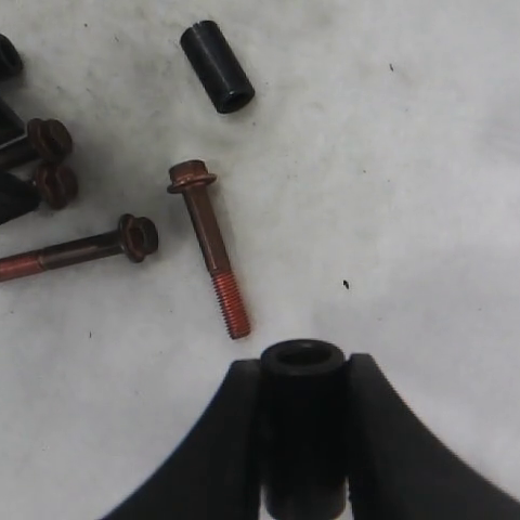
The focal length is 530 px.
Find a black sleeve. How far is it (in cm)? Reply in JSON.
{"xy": [299, 434], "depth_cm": 10.1}
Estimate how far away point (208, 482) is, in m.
0.074
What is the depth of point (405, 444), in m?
0.082
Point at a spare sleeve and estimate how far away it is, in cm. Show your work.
Location: (219, 67)
Opposite edges: (193, 25), (240, 109)
Apparent span = √((240 − 193)² + (109 − 25)²) = 96 px
True span ≈ 3.6 cm
Depth = focal length × true span ÷ apparent span = 530 × 3.6 ÷ 96 = 19.9 cm
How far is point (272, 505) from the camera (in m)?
0.108
